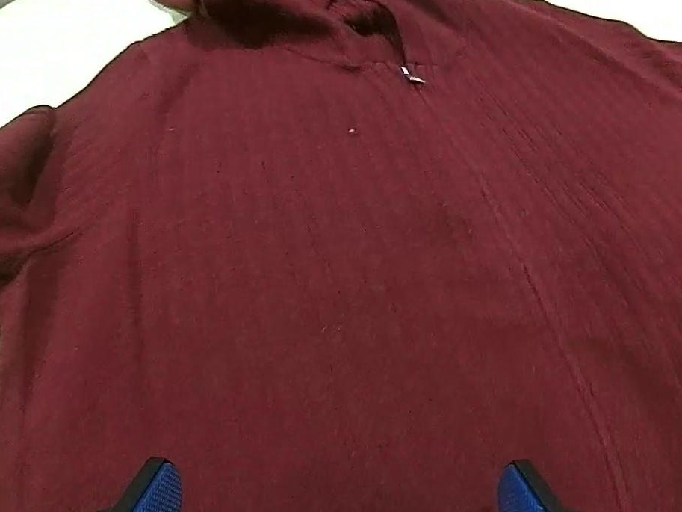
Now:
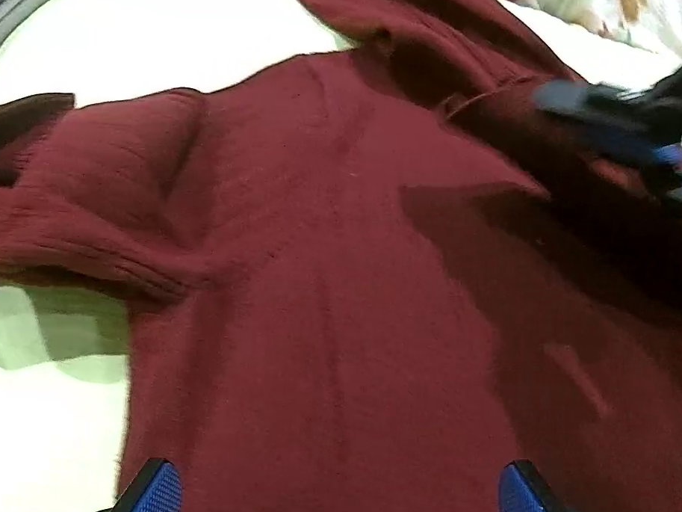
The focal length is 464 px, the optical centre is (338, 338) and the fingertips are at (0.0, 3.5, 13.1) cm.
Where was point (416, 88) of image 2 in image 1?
[246, 34]
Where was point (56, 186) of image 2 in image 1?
out of view
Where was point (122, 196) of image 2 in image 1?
out of view
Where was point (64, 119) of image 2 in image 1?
out of view
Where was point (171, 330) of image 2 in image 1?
[17, 299]
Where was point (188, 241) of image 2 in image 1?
[37, 226]
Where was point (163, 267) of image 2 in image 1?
[4, 249]
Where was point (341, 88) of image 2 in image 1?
[169, 58]
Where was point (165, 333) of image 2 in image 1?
[13, 303]
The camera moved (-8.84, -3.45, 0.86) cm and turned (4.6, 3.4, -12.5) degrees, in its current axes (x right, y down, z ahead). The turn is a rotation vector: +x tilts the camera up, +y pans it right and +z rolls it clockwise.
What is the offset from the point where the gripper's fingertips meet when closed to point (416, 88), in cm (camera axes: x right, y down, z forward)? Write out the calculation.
Match in image 1: (246, 34)
Lens distortion: too large to triangulate
Estimated depth ≈ 26.9 cm
Right of the camera ≈ 5.1 cm
Down from the camera ≈ -16.3 cm
Offset = (right, down, depth) - fingertips = (5.1, -16.3, 26.9) - (0.0, 3.5, 13.1) = (5.1, -19.8, 13.8) cm
Would closing now pinch that exact spot? no
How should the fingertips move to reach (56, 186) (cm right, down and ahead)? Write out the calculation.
Match in image 1: out of view, so can't triangulate
Estimated depth ≈ 13.8 cm
Right of the camera ≈ -10.2 cm
Down from the camera ≈ -5.5 cm
Offset = (right, down, depth) - fingertips = (-10.2, -5.5, 13.8) - (0.0, 3.5, 13.1) = (-10.2, -9.0, 0.7) cm
Would closing now pinch that exact spot? no
